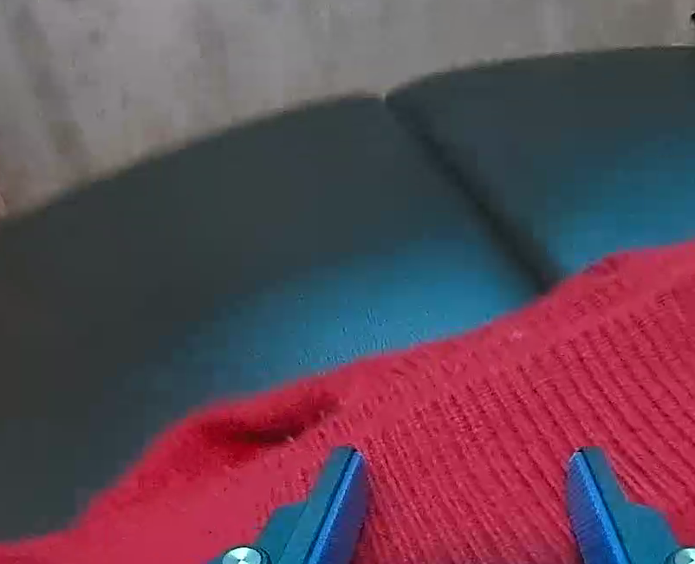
Along the camera's viewing axis, the dark grey sofa seat at (218, 267) is 26 cm out.
Comparing the spot at (15, 360) and the spot at (374, 54), the more distant object is the spot at (374, 54).
In this image, the depth of the spot at (533, 232) is roughly 24 cm.
Depth-wise, of the spot at (396, 30) and the spot at (95, 497), the nearer is the spot at (95, 497).
In camera coordinates, the spot at (473, 221) has a depth of 25 cm.
The range from the camera to the spot at (529, 284) is 22 cm.
